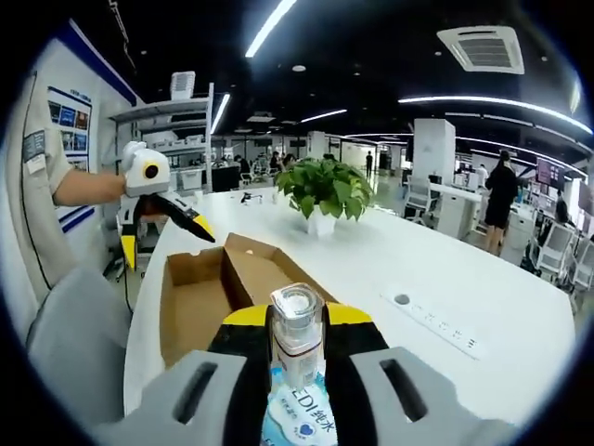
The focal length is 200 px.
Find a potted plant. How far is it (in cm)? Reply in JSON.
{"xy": [325, 188], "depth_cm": 66.5}
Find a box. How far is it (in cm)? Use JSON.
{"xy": [192, 302], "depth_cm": 36.5}
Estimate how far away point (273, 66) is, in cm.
249.0
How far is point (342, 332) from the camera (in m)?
0.077
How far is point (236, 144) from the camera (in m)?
5.850
